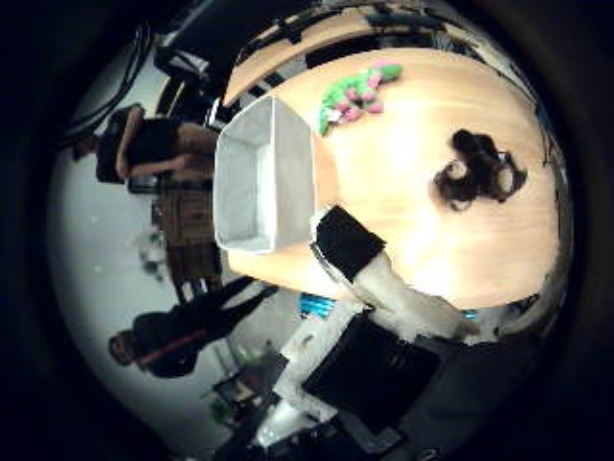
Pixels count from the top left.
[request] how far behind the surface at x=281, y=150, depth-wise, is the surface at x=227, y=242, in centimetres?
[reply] 12.3
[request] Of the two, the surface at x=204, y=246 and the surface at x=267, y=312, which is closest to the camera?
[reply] surface at x=267, y=312
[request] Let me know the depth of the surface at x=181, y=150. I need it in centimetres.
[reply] 69.8
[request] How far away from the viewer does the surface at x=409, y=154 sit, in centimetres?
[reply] 24.8
